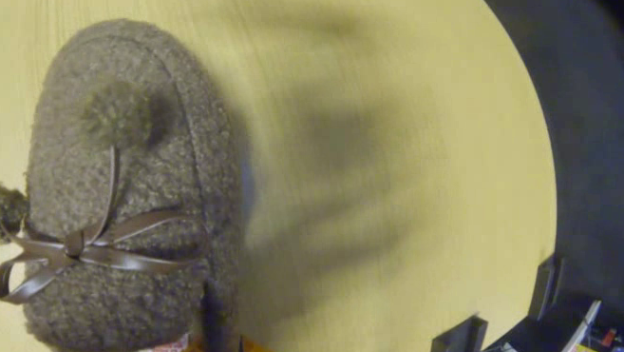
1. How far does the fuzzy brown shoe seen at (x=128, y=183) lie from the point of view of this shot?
8.1 centimetres
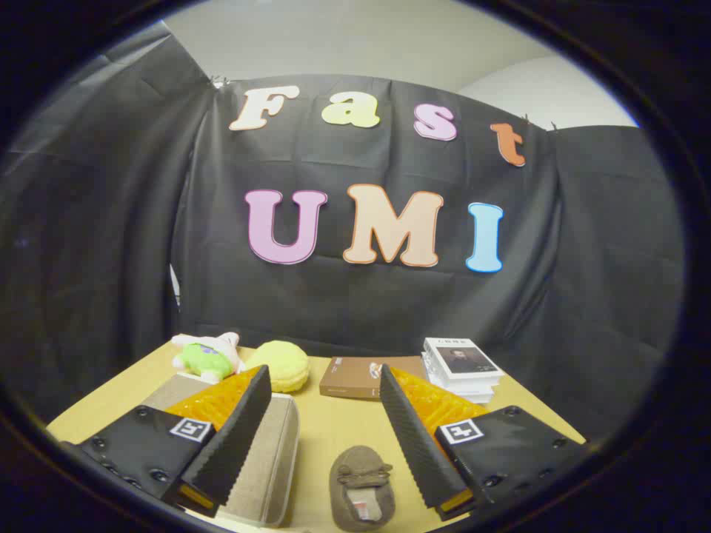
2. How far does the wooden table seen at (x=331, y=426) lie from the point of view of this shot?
39.2 centimetres
